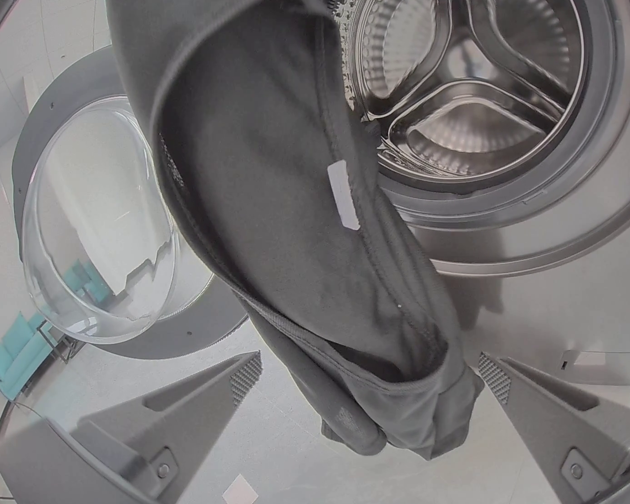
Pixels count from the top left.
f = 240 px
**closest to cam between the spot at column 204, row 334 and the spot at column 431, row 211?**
the spot at column 431, row 211

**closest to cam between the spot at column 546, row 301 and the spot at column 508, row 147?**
the spot at column 546, row 301

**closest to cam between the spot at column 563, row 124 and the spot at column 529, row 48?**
the spot at column 563, row 124

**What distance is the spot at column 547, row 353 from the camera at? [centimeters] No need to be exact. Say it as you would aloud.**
twenty centimetres

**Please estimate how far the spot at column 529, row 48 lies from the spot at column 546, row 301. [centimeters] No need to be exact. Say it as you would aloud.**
forty centimetres

